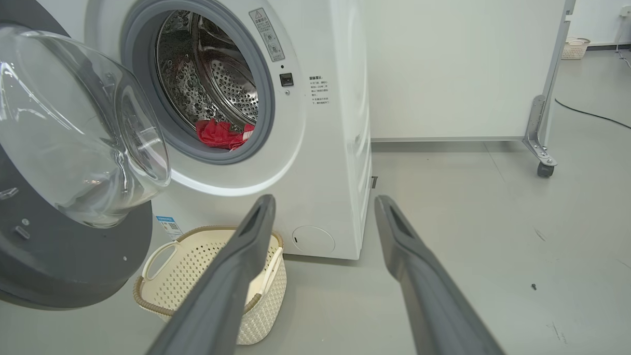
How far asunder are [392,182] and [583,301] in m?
0.603

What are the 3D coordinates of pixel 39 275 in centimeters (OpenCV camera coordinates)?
(-27.5, 9.6, 22.8)

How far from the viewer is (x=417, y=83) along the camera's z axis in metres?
0.909

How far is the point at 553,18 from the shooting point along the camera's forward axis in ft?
2.346

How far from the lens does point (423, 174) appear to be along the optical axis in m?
0.969

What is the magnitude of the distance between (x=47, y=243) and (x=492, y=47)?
3.599 ft

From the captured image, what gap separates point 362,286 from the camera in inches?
22.82

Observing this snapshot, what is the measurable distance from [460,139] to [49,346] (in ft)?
4.600

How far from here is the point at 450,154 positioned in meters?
1.058

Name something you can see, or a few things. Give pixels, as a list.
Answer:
- cable [600, 117]
- basket [153, 298]

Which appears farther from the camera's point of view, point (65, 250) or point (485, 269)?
point (485, 269)

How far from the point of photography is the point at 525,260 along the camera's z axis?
56.8 cm

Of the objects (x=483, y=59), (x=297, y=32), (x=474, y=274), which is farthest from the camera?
(x=483, y=59)

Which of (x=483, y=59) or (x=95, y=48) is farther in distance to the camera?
(x=483, y=59)

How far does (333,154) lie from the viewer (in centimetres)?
48.3

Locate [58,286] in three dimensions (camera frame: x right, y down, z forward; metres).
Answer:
(-0.276, 0.116, 0.247)

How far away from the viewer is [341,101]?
0.435 metres

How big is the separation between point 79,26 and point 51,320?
747mm
